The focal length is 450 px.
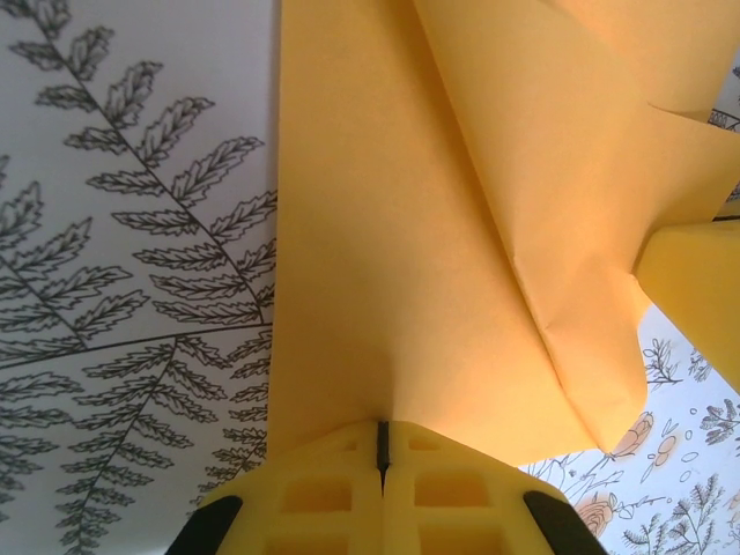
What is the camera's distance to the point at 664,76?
3.51 inches

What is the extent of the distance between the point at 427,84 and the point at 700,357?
5.26 inches

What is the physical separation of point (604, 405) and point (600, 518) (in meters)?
0.07

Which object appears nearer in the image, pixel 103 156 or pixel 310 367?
pixel 103 156

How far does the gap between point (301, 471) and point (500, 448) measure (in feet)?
0.20

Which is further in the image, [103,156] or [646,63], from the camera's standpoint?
[646,63]

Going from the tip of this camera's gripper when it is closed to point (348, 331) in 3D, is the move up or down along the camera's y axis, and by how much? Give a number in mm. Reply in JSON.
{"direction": "up", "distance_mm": 25}

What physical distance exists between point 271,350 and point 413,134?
43 mm

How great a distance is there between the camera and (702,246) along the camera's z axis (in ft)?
0.30

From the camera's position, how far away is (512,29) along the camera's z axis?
7.1 cm

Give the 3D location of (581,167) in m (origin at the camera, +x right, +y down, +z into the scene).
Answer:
(0.040, -0.022, 0.087)

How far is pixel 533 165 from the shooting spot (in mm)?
81

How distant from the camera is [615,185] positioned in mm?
94

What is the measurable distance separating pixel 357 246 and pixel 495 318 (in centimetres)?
3.6

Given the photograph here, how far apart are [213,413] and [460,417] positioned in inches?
2.11

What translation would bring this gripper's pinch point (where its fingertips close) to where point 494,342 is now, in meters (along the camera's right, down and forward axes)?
(0.024, -0.021, 0.002)

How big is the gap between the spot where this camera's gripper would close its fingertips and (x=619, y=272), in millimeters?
68

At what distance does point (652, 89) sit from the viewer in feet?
0.29

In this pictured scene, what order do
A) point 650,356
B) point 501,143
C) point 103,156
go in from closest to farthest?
1. point 103,156
2. point 501,143
3. point 650,356

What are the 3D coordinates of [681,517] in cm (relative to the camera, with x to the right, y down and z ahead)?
(13.1, 10.2, 19.1)

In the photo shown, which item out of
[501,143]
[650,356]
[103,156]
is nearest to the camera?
[103,156]

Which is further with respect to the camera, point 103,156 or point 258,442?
point 258,442

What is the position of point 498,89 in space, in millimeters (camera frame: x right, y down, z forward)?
(20, -31, 73)

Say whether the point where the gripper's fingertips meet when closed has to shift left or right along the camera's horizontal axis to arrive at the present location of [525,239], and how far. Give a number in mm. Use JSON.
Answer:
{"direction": "right", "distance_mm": 28}

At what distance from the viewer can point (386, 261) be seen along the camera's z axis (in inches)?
3.08

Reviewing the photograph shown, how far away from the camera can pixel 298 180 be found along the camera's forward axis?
0.220 feet

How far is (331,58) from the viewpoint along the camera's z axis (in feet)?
0.20
